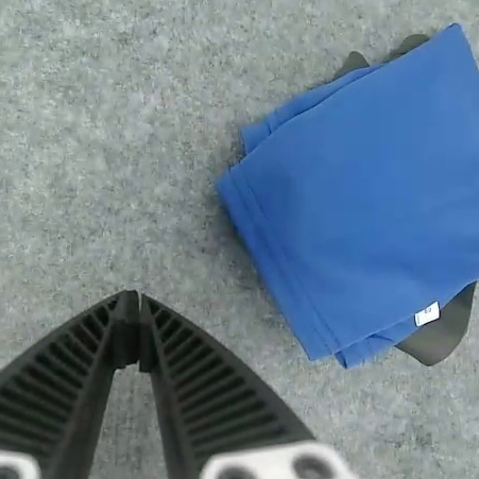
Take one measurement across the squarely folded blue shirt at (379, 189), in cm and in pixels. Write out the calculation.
Actual size ≈ 14.4 cm
Edge pixels: (325, 84), (441, 306)
Apparent size = sqrt((441 - 325)^2 + (306 - 84)^2) = 250 px
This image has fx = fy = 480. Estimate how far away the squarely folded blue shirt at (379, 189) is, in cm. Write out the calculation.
Depth = focal length * actual size / apparent size = 480 * 14.4 / 250 = 27.6 cm
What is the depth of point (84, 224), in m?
0.269
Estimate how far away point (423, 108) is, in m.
0.274
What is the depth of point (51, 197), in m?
0.266
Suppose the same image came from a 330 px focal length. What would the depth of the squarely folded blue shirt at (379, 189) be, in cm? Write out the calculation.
Depth = focal length * actual size / apparent size = 330 * 14.4 / 250 = 19.0 cm
